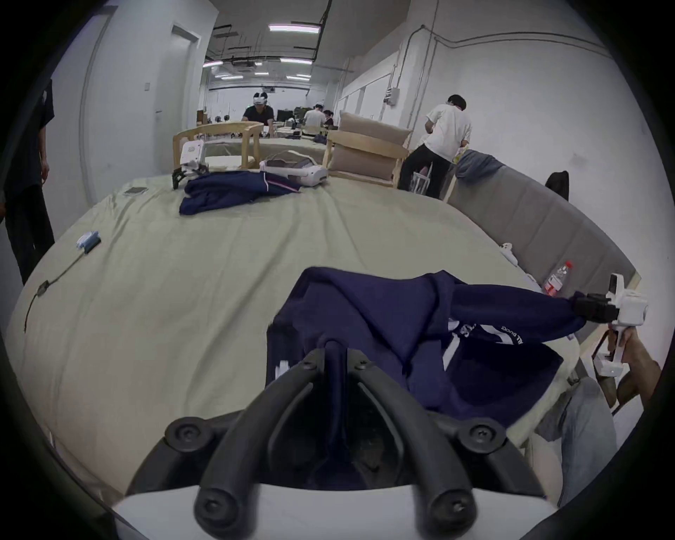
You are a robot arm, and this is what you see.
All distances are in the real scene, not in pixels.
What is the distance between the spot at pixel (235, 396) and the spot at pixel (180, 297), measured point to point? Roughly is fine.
181 mm.

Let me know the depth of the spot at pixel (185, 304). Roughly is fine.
243 mm.

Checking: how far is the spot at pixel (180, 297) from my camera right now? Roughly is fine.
249 mm.

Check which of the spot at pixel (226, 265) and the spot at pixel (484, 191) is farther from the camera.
The spot at pixel (484, 191).

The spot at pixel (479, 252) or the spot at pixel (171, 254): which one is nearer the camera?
The spot at pixel (171, 254).

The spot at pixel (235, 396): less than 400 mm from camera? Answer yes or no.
Yes.

